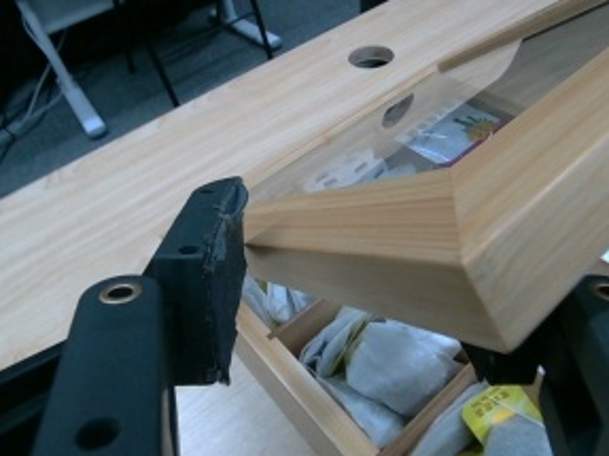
In this photo, of pixel <279, 124> and pixel <537, 429>, the more distant one is pixel <279, 124>.
In the comparison between pixel <179, 3> and pixel <232, 128>, the closer to the camera is pixel <232, 128>.
Between pixel <268, 104> and pixel <75, 287>, the nearer to the camera turns out to be pixel <75, 287>.
Pixel <56, 51> lies at roughly 175.4cm from the camera.
The Euclidean distance from pixel <179, 3> to pixel <232, 128> measures 205.9cm.
